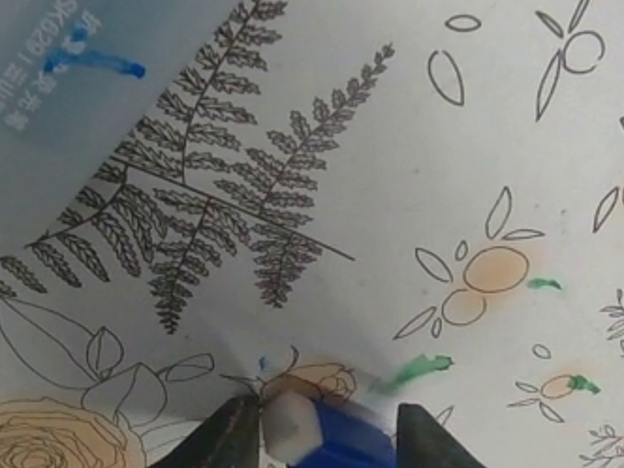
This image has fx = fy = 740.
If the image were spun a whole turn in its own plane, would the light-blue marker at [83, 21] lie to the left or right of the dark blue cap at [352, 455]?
left
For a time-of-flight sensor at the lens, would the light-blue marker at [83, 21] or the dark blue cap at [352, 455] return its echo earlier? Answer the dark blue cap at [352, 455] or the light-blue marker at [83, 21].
the light-blue marker
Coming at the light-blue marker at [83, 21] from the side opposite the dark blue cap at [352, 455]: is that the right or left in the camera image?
left
